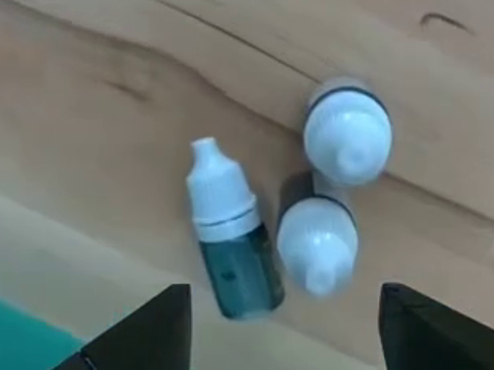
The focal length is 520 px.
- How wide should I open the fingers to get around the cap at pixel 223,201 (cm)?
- Approx. 1.5 centimeters
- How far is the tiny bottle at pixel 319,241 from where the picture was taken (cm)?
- Approx. 10.6 centimeters
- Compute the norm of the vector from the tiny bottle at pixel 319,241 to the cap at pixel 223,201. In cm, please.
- Approx. 3.2 centimeters
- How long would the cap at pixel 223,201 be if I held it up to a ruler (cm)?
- Approx. 2.6 centimeters
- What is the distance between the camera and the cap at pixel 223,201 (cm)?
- Approx. 13.0 centimeters
